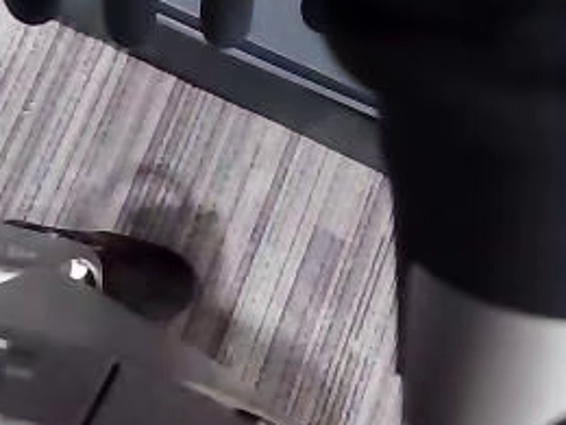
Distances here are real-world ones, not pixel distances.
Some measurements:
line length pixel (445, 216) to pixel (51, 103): 52.6cm
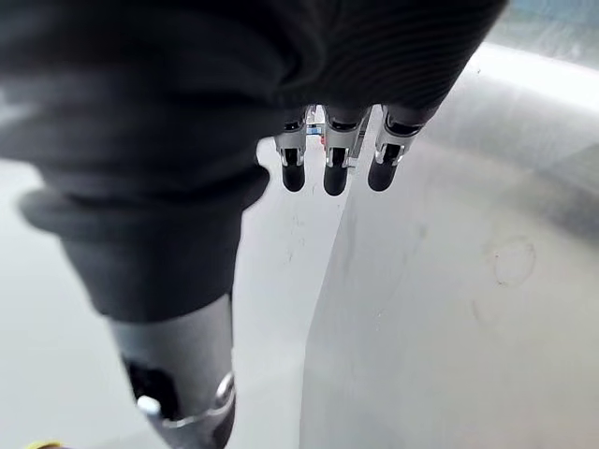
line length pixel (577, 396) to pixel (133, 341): 23.1cm
